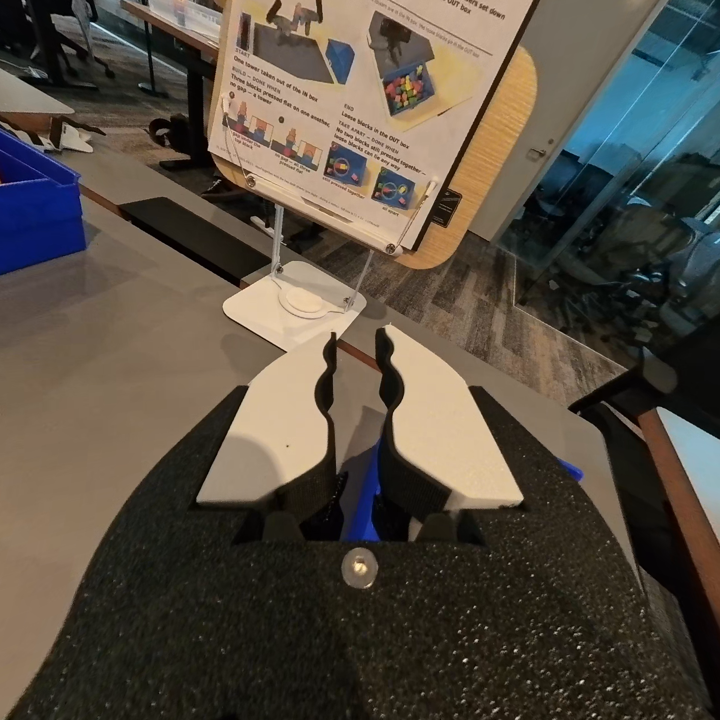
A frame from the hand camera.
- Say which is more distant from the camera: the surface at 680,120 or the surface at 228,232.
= surface at 680,120
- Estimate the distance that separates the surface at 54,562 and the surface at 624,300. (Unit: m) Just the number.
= 4.14
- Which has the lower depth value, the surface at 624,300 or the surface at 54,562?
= surface at 54,562
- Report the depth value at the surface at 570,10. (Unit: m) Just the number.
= 2.35
